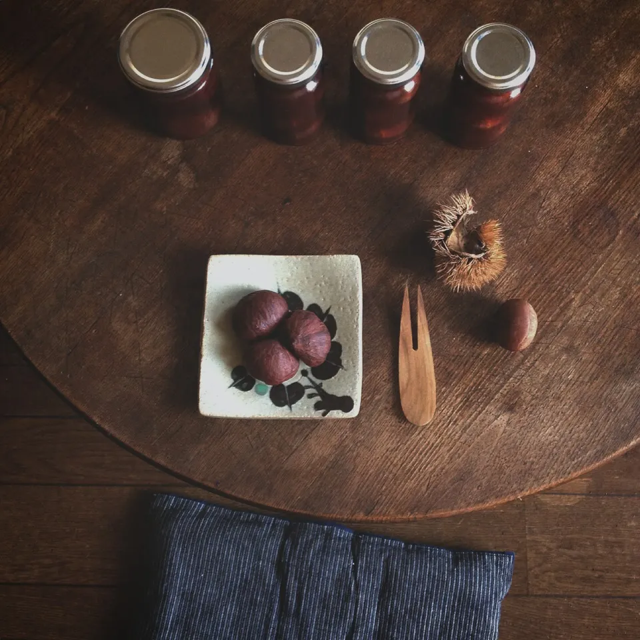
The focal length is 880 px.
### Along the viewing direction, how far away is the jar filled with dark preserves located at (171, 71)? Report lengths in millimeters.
577 mm.

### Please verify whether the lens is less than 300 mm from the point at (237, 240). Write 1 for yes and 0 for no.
0

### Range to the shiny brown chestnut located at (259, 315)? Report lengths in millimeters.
600 mm.

